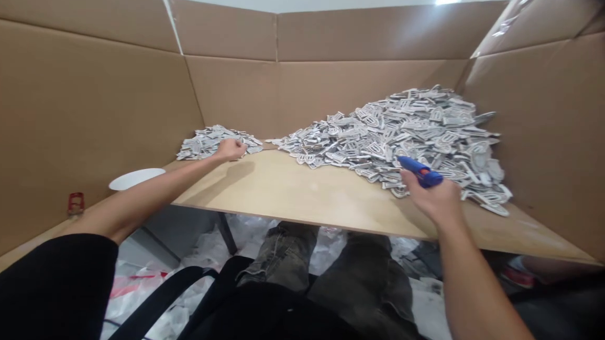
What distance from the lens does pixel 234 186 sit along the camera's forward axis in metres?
0.471

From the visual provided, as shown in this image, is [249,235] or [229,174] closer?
[229,174]

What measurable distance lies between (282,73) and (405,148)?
623 mm

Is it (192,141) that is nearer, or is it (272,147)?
(192,141)

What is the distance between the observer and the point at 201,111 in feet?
2.236

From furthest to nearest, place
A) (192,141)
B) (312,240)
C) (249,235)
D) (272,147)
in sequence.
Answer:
1. (249,235)
2. (272,147)
3. (192,141)
4. (312,240)

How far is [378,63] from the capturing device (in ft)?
2.271

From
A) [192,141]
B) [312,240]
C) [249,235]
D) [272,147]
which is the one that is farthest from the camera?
[249,235]

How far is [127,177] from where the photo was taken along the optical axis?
383 millimetres

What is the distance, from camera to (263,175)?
0.535 metres

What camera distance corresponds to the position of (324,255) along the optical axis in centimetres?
89.0

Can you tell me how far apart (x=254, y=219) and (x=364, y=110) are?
99.5 centimetres

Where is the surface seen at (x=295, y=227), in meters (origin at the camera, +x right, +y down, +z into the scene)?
(-0.026, 0.220, 0.497)

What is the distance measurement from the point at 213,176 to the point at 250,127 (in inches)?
16.71

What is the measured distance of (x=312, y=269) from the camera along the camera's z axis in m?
0.836

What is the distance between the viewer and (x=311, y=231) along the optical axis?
20.10 inches

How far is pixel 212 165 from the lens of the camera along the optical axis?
1.247ft

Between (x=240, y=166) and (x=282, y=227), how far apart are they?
30.6cm

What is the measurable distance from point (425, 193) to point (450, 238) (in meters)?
0.097

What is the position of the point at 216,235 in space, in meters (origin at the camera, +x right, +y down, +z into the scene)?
(-0.499, 0.498, 0.921)

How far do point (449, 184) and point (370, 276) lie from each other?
1.183 feet

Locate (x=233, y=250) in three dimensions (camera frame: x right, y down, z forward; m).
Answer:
(-0.368, 0.560, 0.860)

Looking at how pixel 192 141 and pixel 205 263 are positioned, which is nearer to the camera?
pixel 192 141
